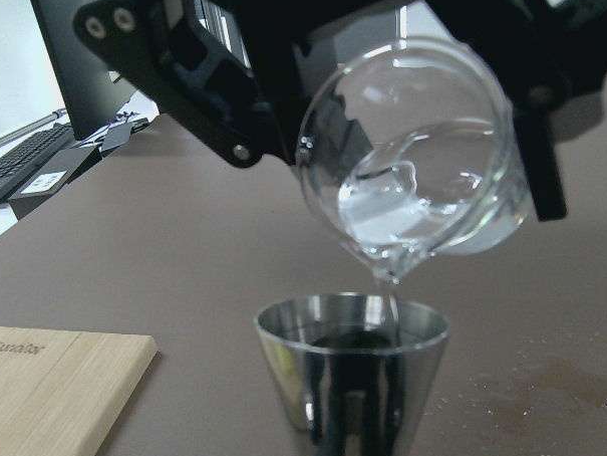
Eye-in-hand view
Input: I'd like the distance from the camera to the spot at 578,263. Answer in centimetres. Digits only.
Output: 41
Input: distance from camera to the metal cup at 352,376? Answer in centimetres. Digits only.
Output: 10
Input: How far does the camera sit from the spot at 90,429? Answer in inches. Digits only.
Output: 12
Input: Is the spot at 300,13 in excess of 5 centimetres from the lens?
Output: Yes
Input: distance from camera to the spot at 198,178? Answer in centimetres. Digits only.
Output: 67
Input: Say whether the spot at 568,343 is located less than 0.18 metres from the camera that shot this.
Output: No
